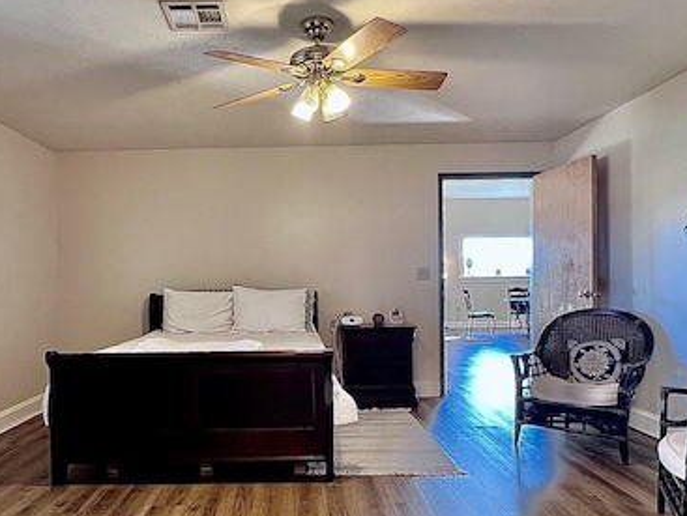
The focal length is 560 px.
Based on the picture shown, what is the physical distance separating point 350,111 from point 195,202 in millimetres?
1855

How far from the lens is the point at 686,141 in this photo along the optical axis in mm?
3804

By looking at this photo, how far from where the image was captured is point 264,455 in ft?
9.98

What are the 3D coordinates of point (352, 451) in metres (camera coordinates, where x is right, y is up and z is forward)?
(0.05, -1.28, 3.63)

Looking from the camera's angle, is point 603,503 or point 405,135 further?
point 405,135

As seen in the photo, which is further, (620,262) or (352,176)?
(352,176)

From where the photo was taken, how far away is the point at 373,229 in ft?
17.9

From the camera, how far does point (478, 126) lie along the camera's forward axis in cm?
493

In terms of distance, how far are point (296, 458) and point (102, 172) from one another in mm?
3554

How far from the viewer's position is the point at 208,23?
272cm

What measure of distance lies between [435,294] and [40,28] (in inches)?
155

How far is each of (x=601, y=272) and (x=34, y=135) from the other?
4.78 m

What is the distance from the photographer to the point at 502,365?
7227mm

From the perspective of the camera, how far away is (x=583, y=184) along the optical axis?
4469mm

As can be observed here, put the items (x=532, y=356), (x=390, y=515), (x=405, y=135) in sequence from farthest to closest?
(x=405, y=135) > (x=532, y=356) > (x=390, y=515)

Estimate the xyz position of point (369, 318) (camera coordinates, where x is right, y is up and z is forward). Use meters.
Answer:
(0.23, -0.60, 5.43)

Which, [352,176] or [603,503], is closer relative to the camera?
[603,503]

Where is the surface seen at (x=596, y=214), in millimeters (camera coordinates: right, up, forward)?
(1847, 309, 4410)

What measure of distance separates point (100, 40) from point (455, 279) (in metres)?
9.12

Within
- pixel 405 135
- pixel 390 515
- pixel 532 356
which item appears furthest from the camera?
pixel 405 135

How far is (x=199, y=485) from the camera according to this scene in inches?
118

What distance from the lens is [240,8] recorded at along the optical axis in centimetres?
260

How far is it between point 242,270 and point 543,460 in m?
3.05
